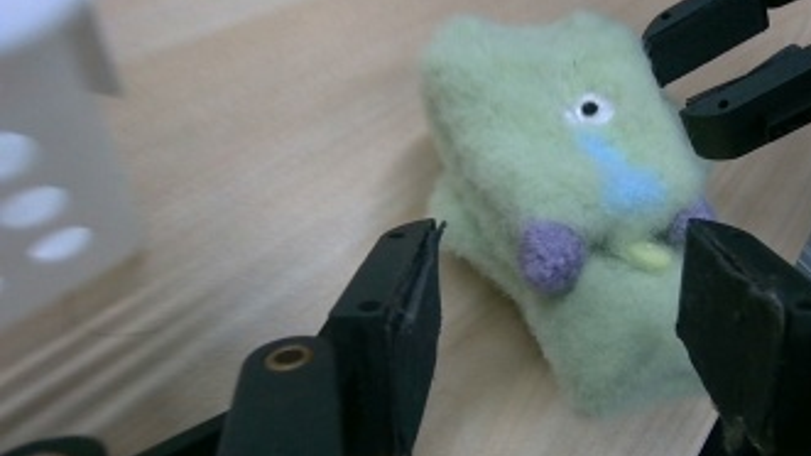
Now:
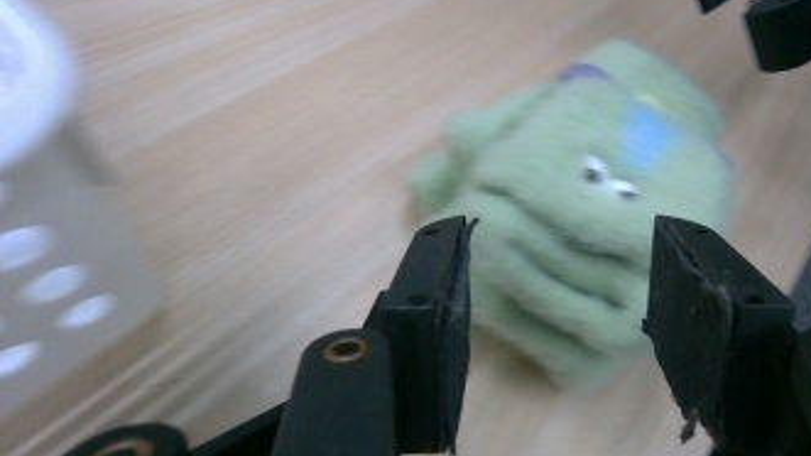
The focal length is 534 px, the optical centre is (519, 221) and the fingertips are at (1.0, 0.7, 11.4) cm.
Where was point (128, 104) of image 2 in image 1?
[115, 11]
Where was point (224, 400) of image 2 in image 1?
[211, 356]
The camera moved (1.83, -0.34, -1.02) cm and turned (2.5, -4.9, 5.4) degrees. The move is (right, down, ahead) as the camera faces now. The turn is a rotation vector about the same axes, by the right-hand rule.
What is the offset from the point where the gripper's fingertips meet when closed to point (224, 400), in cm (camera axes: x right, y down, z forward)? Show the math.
Match in image 1: (211, 356)
Lens distortion: small
Without the rotation = (211, 356) rotated by (-2.5, 4.9, -5.4) degrees = (280, 400)
Disparity in x = 280 − 224 = 56 px
Pixels from centre = 280 − 519 = -239 px
Depth = (focal length × move right − pixels from centre × move ahead) ÷ disparity = (534 × 1.83 − (-239) × (-1.02)) ÷ 56 = (977.22 − 243.78) ÷ 56 = 733.44 ÷ 56 = 13.1 cm
Right of the camera = (x − centre x) × depth ÷ focal length = (224 − 519) × 13.1 ÷ 534 = -7.2 cm
Down from the camera = (y − centre y) × depth ÷ focal length = (400 − 221) × 13.1 ÷ 534 = 4.4 cm
Offset = (right, down, depth) − fingertips = (-7.2, 4.4, 13.1) − (1.0, 0.7, 11.4) = (-8.2, 3.7, 1.7) cm
Between the fingers? no
